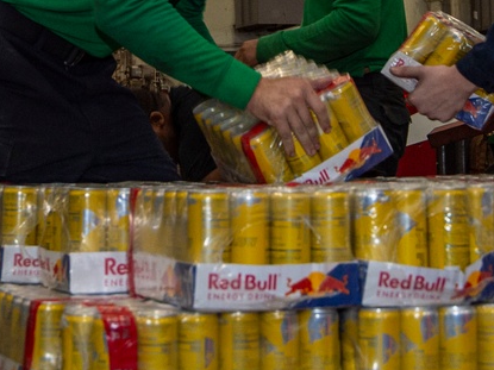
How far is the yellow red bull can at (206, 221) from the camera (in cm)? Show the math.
Edges: (208, 188), (208, 263)
Physical size ≈ 13.4 cm
Size in pixels = 263 - 188 = 75 px
Focal length ≈ 1180 px
Depth = focal length · physical size / size in pixels = 1180 · 13.4 / 75 = 210.8 cm
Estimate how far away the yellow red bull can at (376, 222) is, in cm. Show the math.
Edges: (373, 184), (374, 260)
Physical size ≈ 14.2 cm
Size in pixels = √((374 - 373)² + (260 - 184)²) = 76 px
Depth = focal length · physical size / size in pixels = 1180 · 14.2 / 76 = 220.5 cm
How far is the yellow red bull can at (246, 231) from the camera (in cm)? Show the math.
Edges: (249, 188), (249, 264)
Physical size ≈ 13.7 cm
Size in pixels = 264 - 188 = 76 px
Depth = focal length · physical size / size in pixels = 1180 · 13.7 / 76 = 212.7 cm
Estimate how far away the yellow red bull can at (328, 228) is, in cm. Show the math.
Edges: (330, 187), (331, 262)
Physical size ≈ 13.7 cm
Size in pixels = √((331 - 330)² + (262 - 187)²) = 75 px
Depth = focal length · physical size / size in pixels = 1180 · 13.7 / 75 = 215.5 cm
